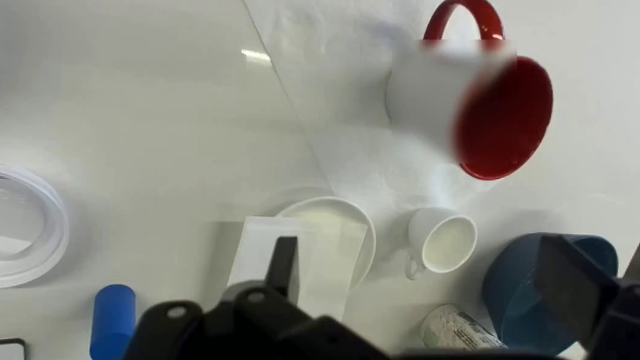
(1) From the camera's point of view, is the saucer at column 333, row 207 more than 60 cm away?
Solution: No
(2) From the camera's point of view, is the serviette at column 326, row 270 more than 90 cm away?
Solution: No
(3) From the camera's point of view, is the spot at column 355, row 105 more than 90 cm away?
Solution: No
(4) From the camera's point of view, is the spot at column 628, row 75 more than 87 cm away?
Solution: No
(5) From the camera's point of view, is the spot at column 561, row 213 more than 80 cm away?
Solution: No
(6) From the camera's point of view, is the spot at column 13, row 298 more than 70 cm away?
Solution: No
